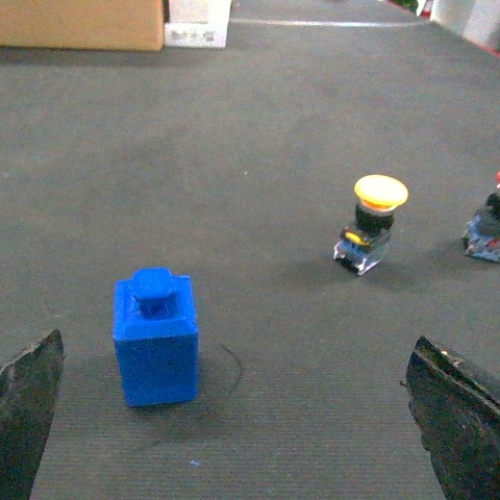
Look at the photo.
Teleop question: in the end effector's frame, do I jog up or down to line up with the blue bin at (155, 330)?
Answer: Down
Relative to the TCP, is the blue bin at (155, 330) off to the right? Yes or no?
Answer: No
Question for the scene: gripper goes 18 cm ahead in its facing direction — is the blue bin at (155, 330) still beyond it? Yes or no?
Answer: No
